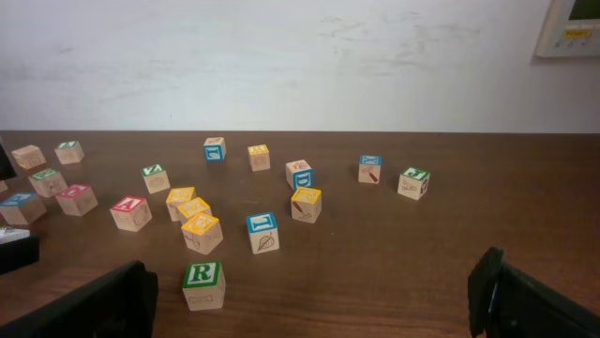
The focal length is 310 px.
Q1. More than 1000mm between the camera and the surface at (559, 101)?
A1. no

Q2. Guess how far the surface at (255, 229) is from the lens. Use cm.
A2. 32.7cm

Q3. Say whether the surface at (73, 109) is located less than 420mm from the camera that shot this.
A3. no

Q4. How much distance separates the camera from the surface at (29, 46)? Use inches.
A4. 24.0in

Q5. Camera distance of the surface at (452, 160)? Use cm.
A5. 51.2cm

